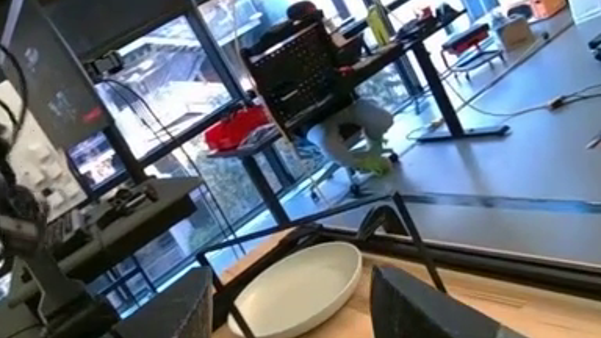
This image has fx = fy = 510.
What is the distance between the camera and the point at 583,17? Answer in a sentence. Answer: From where the picture was taken, the point at 583,17 is about 422.5 centimetres away.
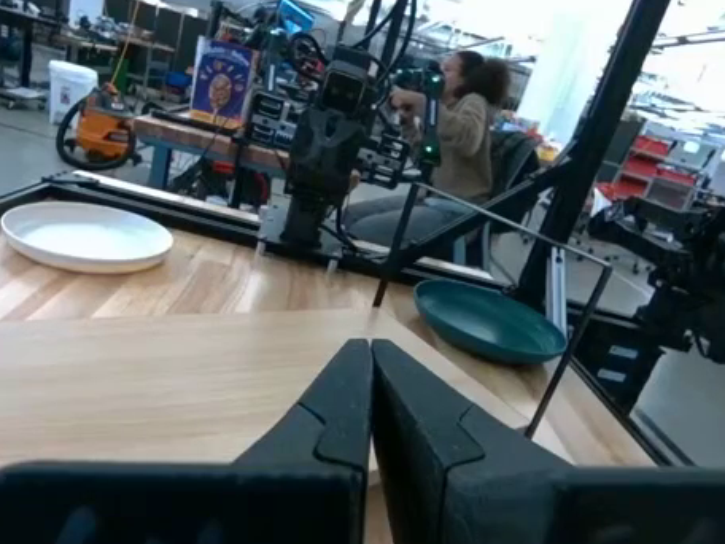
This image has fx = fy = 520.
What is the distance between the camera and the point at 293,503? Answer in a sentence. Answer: From where the picture was taken, the point at 293,503 is about 3.4 centimetres away.
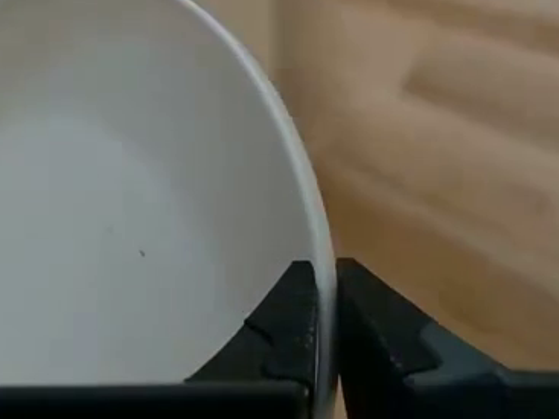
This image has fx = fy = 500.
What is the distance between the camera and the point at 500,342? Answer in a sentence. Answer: From where the picture was taken, the point at 500,342 is about 22.3 centimetres away.
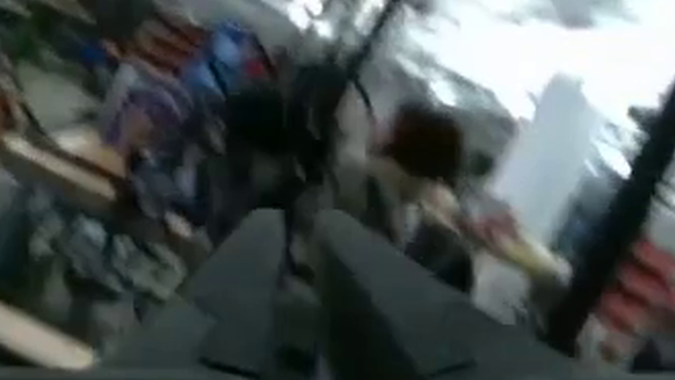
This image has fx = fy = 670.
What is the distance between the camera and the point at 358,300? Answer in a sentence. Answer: From where the picture was taken, the point at 358,300 is about 8.2 centimetres away.
